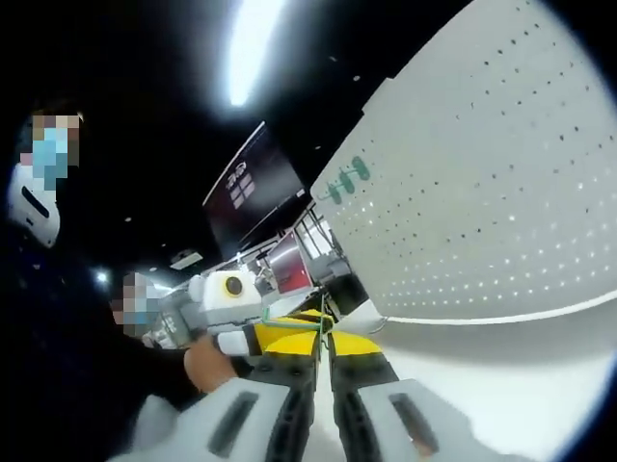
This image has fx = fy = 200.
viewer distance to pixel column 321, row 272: 13 feet.
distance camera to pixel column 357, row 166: 1 foot.
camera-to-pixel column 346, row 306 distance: 9 feet.
